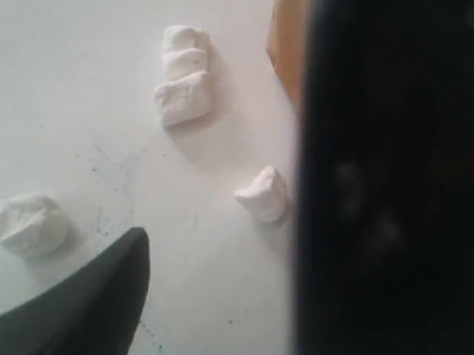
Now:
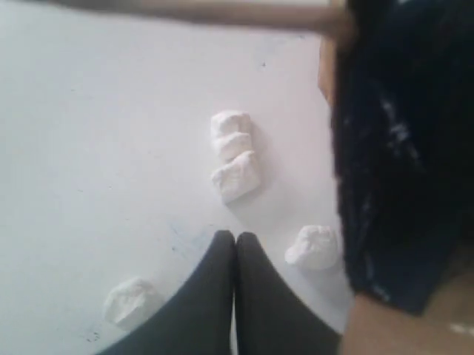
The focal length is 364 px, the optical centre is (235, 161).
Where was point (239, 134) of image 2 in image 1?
[194, 49]
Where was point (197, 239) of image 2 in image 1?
[124, 162]
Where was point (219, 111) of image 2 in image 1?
[175, 24]
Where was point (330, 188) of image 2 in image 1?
[287, 130]
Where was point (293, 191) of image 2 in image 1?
[246, 127]
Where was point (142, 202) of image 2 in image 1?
[62, 108]
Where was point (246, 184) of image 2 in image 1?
[194, 109]
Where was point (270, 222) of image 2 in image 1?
[215, 156]
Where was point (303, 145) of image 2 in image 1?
[265, 80]
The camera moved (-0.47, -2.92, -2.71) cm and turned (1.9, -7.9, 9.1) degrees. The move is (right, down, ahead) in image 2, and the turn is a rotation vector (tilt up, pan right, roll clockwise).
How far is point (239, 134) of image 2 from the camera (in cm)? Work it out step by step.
Same point in image 1: (194, 49)
Lens distortion: small
Without the rotation = (194, 49) rotated by (-1.9, 7.9, -9.1) degrees = (228, 67)
Disparity in y = 67 - 134 = -67 px
Pixels from centre = 67 - 161 = -94 px
Depth = (focal length * move down - pixels from centre * move ahead) / disparity = (364 * (-2.92) - (-94) * (-2.71)) / (-67) = (-1062.88 - 254.74) / (-67) = -1317.62 / (-67) = 19.7 cm
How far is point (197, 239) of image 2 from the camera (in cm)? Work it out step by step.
Same point in image 1: (124, 162)
Lens distortion: small
Without the rotation = (124, 162) rotated by (-1.9, 7.9, -9.1) degrees = (179, 187)
Disparity in y = 187 - 239 = -52 px
Pixels from centre = 187 - 161 = 26 px
Depth = (focal length * move down - pixels from centre * move ahead) / disparity = (364 * (-2.92) - 26 * (-2.71)) / (-52) = (-1062.88 - (-70.46)) / (-52) = -992.42 / (-52) = 19.1 cm
